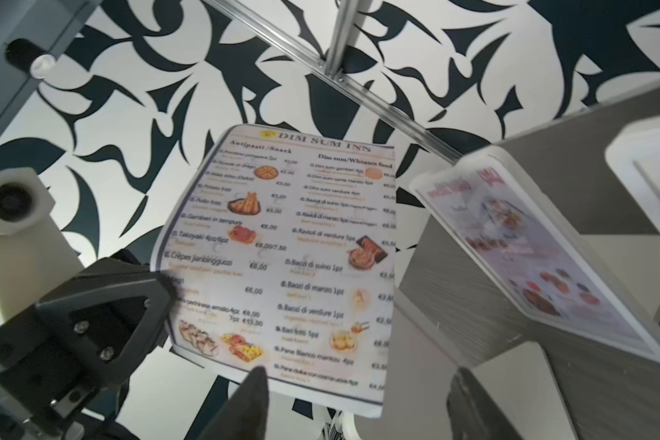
what's the side-to-side gap from the fingers to the DIM SUM INN menu
Measure in meters. Format: JSON Count left as positive.
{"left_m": 0.047}
Still short of the DIM SUM INN menu after the jaws advance 0.04 m straight ahead? Format: JSON
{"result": true}
